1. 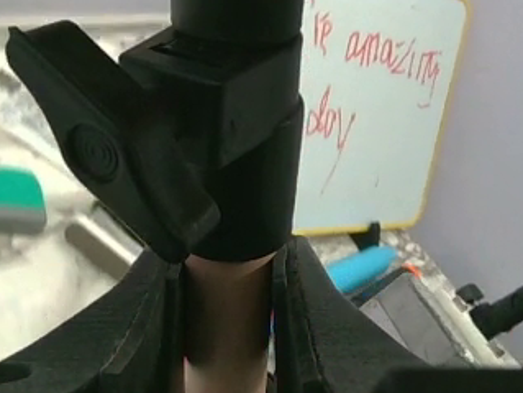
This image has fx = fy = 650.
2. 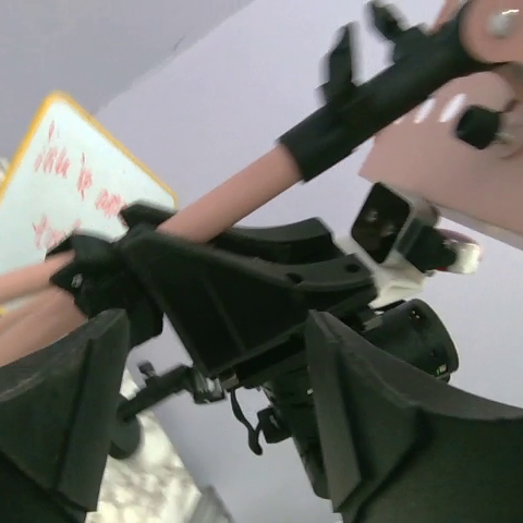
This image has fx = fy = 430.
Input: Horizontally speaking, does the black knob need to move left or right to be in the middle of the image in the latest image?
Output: left
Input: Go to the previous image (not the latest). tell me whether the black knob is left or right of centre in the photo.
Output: left
